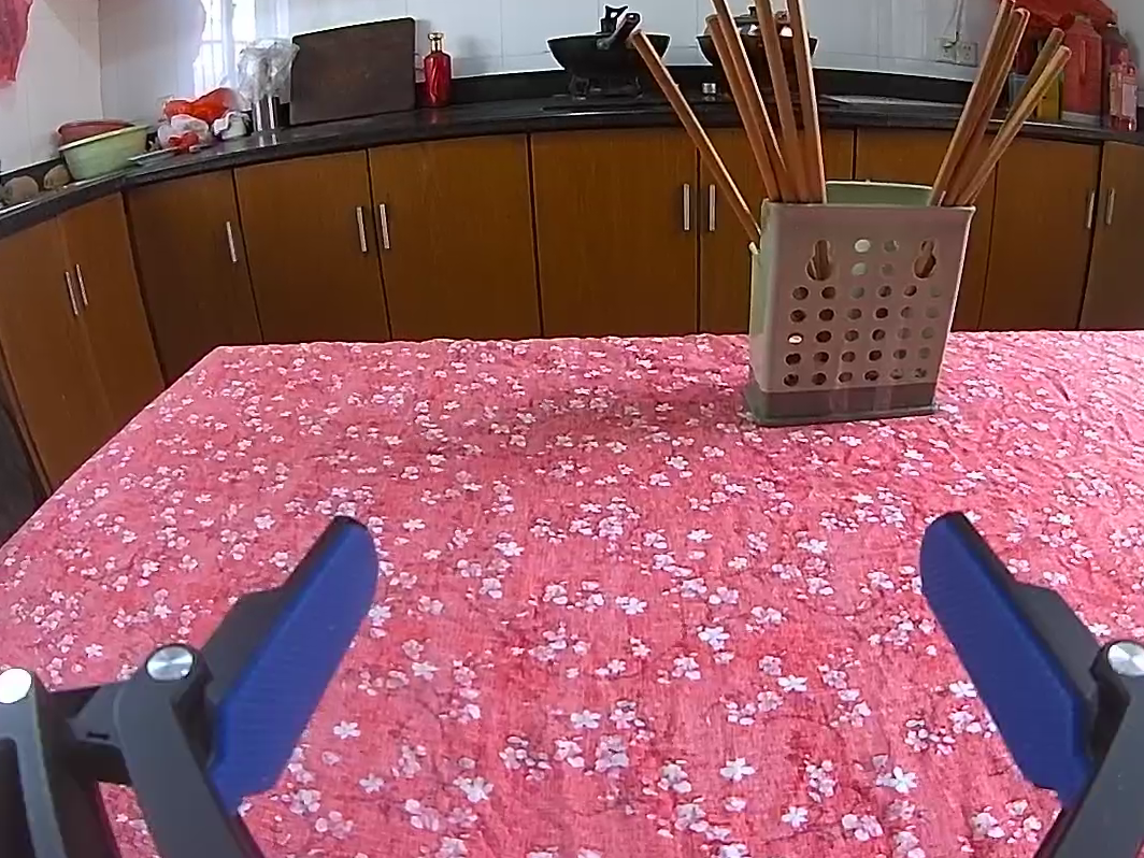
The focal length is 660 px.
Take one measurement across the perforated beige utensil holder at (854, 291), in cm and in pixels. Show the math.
Physical size ~ 15.6 cm
Edge pixels: (854, 418), (865, 182)
Apparent size = sqrt((865 - 854)**2 + (418 - 182)**2) = 236 px
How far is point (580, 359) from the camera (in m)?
0.51
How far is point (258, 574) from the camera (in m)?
0.28
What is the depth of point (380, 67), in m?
1.78
